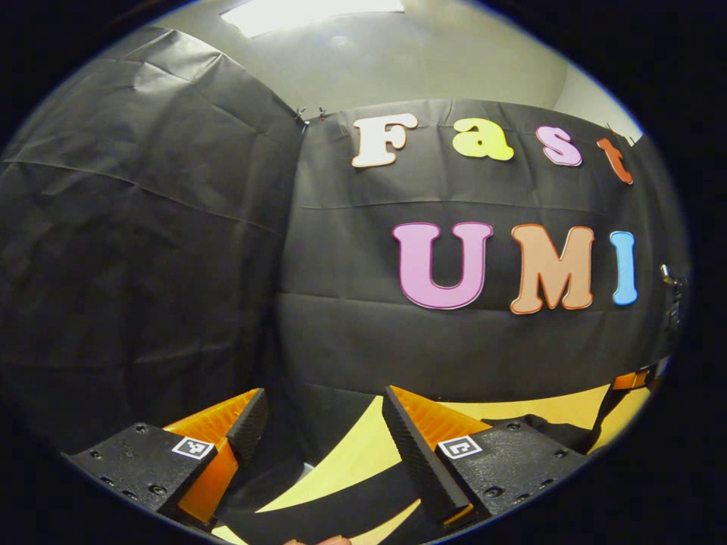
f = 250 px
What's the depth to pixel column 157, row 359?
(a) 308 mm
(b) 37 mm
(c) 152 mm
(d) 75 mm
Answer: (a) 308 mm
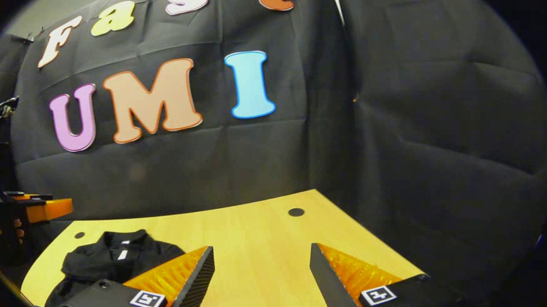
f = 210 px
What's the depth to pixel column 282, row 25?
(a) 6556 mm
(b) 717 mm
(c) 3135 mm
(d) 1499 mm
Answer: (b) 717 mm
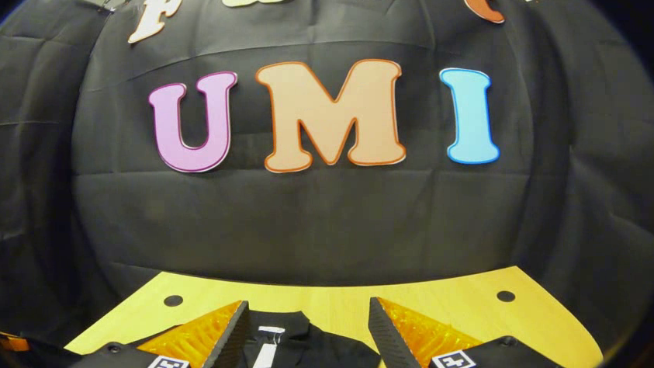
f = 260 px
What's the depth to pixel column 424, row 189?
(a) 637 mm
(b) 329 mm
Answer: (a) 637 mm
